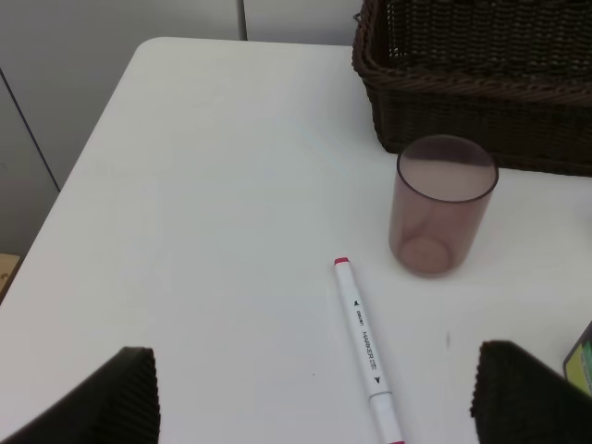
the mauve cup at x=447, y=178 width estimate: 6 centimeters.
